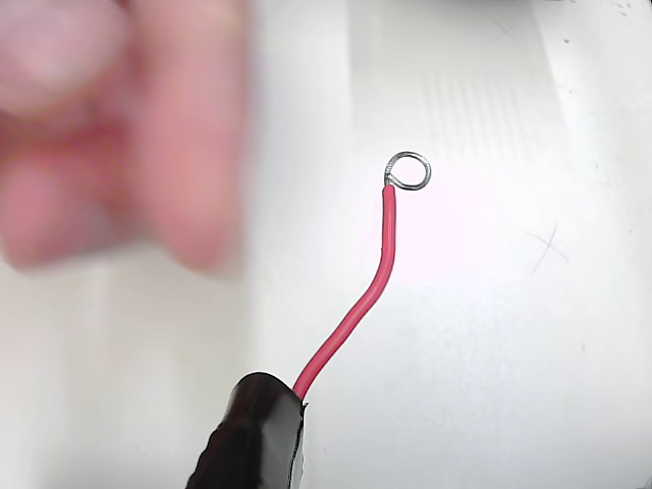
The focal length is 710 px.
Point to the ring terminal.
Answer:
(408,169)

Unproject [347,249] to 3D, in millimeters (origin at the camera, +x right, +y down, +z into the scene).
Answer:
(1, 1, 256)

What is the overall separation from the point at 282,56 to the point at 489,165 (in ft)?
0.337

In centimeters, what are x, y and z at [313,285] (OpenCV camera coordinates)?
(-1.1, 1.4, 25.0)

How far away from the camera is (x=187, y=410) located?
9.08 inches

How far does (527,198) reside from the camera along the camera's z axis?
263 millimetres

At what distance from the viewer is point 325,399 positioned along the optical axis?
0.232 m

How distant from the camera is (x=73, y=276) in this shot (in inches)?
10.00

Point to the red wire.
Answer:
[367, 295]

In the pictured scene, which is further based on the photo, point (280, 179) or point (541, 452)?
point (280, 179)

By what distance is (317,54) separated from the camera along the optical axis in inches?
11.74

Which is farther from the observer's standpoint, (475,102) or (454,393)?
(475,102)

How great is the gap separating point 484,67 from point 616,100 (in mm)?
62

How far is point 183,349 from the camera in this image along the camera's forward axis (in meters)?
0.240

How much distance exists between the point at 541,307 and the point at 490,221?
0.038 m

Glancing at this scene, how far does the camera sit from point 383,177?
0.883 ft

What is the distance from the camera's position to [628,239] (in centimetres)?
25.3

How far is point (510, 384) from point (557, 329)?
0.089ft
